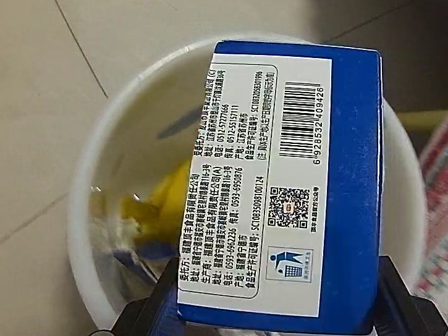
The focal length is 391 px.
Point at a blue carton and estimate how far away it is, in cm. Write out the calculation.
Position in the image: (287, 184)
Edges: (188, 180), (381, 195)
Size in pixels = √((381 - 188)² + (195 - 180)²) = 194 px
Real size ≈ 5.0 cm
Depth = focal length · real size / size in pixels = 391 · 5.0 / 194 = 10.1 cm
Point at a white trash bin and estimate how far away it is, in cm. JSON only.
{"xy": [96, 147], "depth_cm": 15.6}
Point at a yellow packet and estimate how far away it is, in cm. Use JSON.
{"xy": [164, 205], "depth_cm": 25.0}
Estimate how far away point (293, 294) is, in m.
0.091
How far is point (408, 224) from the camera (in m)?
0.220
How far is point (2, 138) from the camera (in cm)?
40.9
